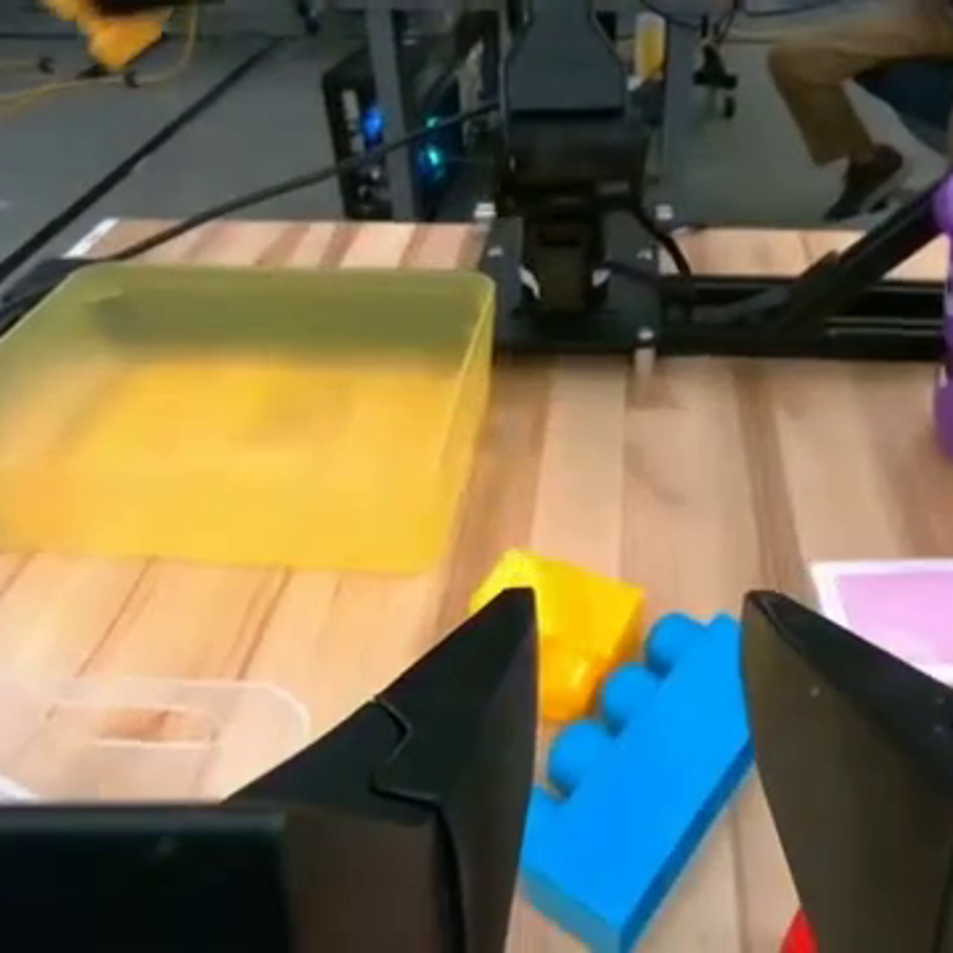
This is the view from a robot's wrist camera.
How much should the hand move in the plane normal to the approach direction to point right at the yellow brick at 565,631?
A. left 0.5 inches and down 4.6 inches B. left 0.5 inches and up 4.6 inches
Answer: A
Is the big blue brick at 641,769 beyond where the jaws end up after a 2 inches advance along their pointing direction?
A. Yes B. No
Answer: A
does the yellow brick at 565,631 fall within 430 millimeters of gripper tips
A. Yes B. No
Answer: A
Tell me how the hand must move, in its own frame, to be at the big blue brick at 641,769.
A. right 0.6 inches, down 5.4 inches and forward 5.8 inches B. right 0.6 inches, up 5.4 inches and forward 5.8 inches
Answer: A
